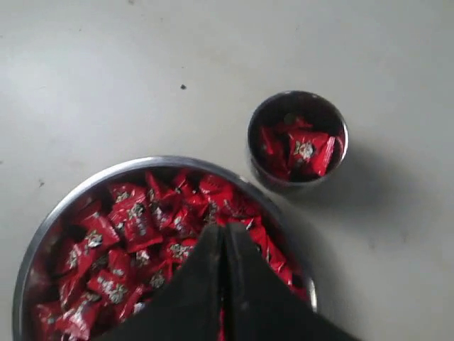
I'd like to know the width of the bowl located at (317, 110). Tell me briefly. About 6.5 cm, judging by the image.
the depth at the bowl located at (317, 110)? Tell me briefly. Roughly 24.4 cm from the viewpoint.
